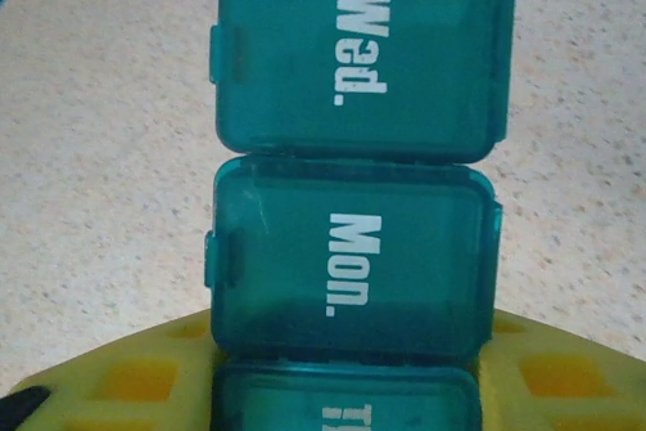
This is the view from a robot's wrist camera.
**Quick check: width of the teal pill box (inches)? Round it.**
Something like 1 inch.

**What's the distance to the desk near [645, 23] from the camera position (inches)? Round it.**
That's 10 inches.

**Estimate the camera's range to the teal pill box. In inches, please. Round it.**
About 3 inches from the camera.

